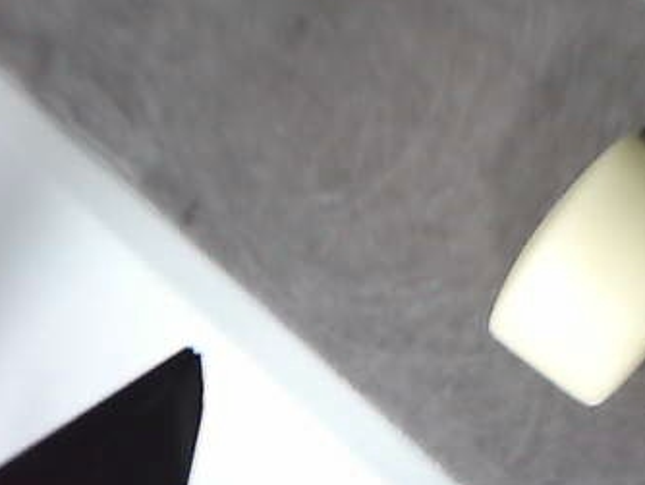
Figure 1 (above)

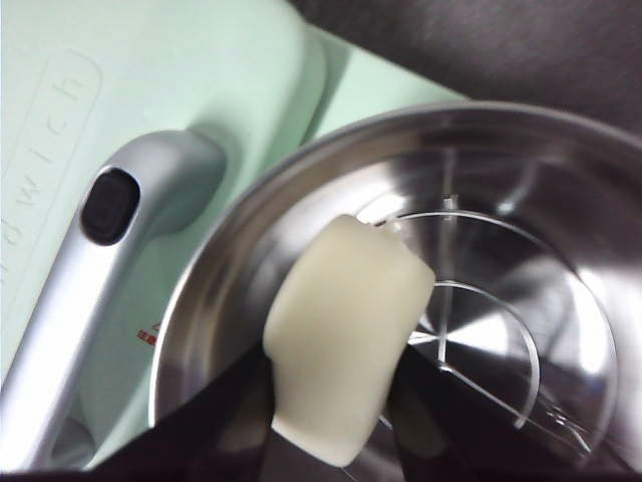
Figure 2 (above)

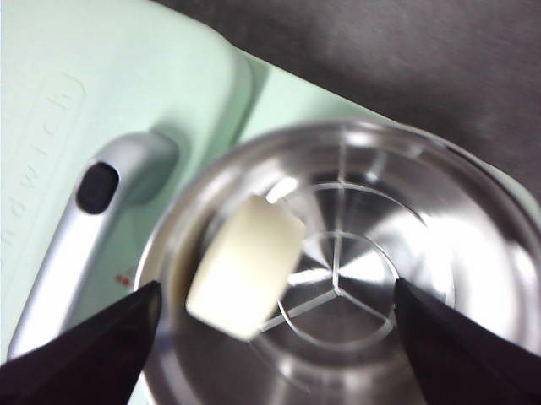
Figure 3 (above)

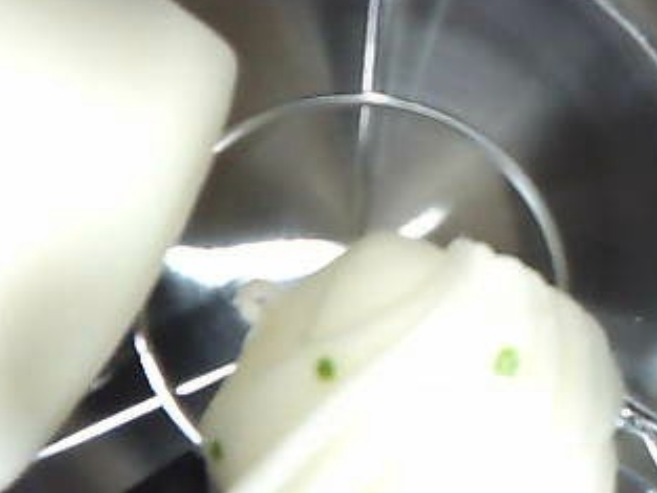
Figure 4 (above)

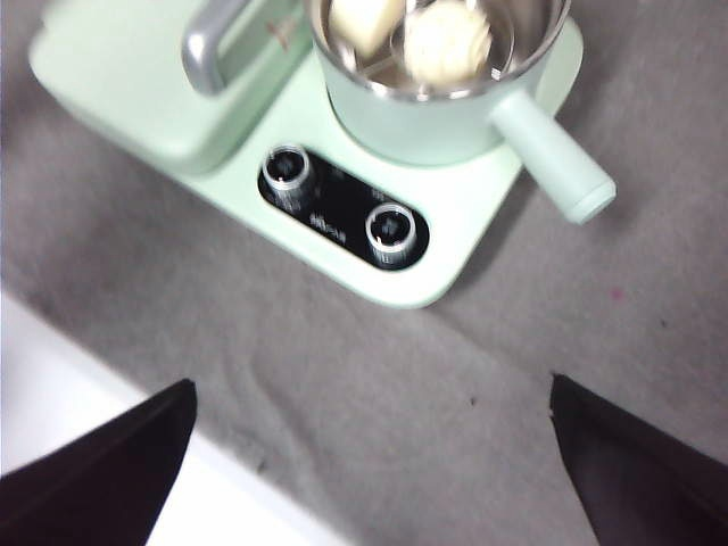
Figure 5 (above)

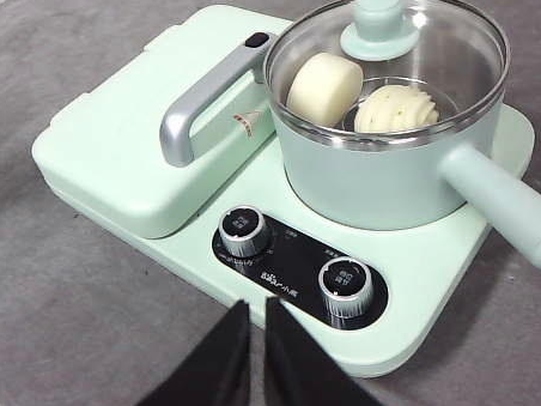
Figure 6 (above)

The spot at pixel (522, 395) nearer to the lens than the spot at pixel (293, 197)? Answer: Yes.
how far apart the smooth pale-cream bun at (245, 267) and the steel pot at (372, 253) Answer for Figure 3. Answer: 6.7 cm.
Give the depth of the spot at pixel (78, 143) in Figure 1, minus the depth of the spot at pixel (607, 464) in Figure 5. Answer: 21.6 cm.
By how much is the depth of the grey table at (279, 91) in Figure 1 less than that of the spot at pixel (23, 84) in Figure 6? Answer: 41.6 cm.
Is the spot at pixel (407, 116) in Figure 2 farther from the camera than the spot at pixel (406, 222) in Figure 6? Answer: No.
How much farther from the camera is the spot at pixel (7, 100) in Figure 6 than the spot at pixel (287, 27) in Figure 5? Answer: 30.3 cm.
